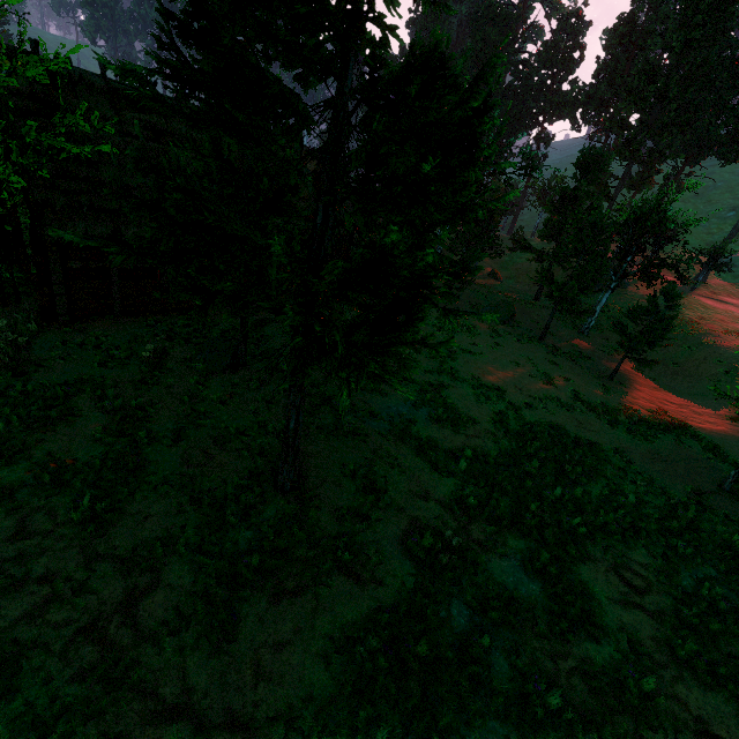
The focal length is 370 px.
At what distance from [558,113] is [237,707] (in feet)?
229

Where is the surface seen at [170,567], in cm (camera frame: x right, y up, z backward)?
(-366, -363, -678)

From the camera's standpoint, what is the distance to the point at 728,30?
129 feet

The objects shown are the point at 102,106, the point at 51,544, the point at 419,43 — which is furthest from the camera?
the point at 102,106

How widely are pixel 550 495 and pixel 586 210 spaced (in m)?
33.3

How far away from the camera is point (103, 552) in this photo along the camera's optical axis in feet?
22.5

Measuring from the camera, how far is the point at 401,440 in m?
12.3

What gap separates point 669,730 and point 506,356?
703 inches

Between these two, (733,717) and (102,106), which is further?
(102,106)

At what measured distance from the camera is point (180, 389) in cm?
1145

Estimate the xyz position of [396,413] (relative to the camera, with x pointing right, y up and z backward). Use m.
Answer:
(1.00, -1.64, -13.64)

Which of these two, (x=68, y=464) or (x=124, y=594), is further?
(x=68, y=464)

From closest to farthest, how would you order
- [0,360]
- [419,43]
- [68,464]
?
[419,43], [68,464], [0,360]

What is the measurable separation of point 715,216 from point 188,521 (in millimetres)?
84910

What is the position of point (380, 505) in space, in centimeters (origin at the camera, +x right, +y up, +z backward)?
(26, -320, -872)

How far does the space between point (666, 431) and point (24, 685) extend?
21620 millimetres

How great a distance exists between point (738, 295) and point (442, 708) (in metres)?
53.2

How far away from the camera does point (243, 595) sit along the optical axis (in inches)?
257

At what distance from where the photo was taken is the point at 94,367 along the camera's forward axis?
38.2ft

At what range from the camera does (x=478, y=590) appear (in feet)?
24.2

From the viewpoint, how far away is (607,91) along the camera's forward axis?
49250 mm

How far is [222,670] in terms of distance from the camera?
5633mm

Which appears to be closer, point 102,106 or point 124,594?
point 124,594
